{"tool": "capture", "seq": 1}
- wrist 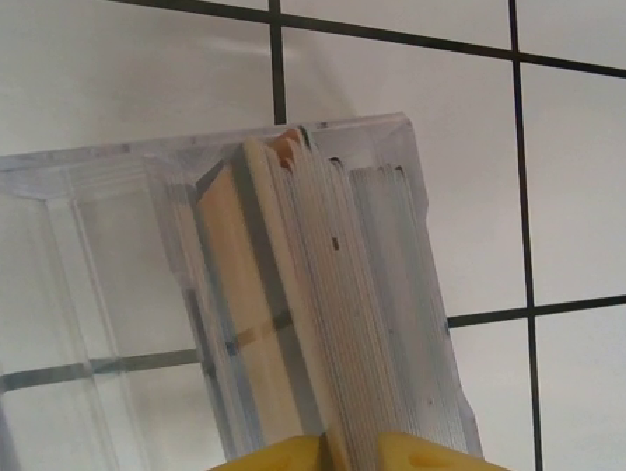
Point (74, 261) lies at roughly 5.8 inches from the camera.
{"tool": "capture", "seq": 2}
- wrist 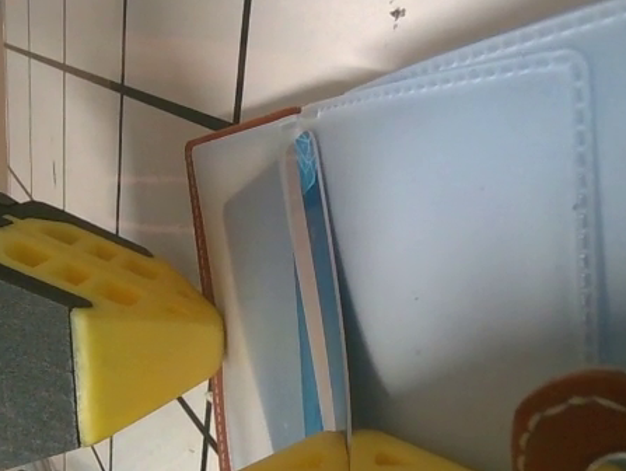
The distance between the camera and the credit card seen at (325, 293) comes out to 4.2 inches.
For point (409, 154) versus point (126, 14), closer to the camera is point (409, 154).
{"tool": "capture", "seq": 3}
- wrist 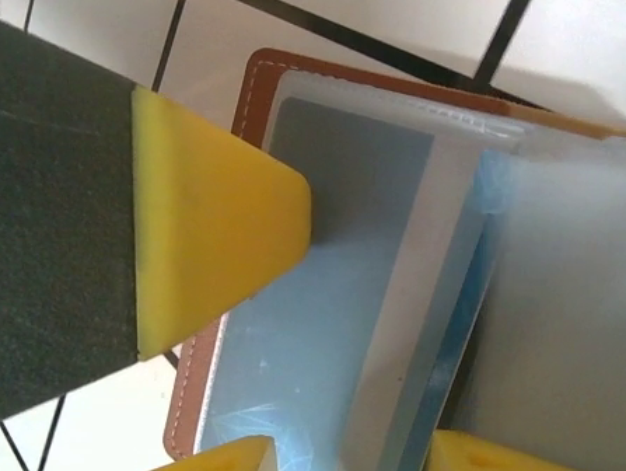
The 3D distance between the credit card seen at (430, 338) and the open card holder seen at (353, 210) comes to 1.1 inches.
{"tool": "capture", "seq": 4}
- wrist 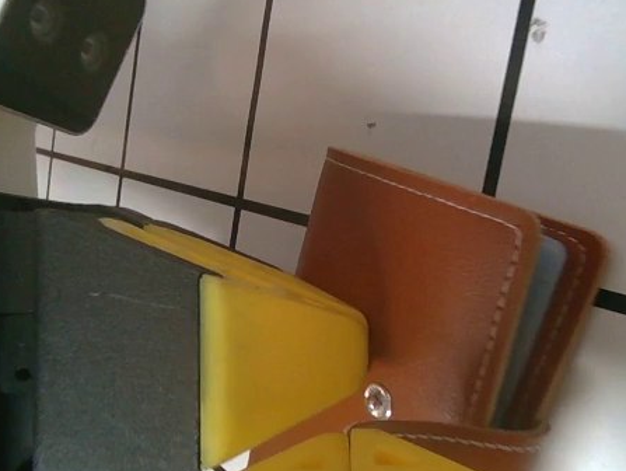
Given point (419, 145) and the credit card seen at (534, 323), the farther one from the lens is point (419, 145).
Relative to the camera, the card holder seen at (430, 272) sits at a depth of 4.4 inches.
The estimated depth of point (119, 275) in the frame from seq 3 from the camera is 2.7 inches.
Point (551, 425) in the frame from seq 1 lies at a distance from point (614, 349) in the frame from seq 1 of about 1.9 inches.
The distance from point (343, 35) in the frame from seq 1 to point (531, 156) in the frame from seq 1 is 3.5 inches.
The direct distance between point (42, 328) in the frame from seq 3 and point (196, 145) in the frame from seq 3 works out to 1.2 inches.
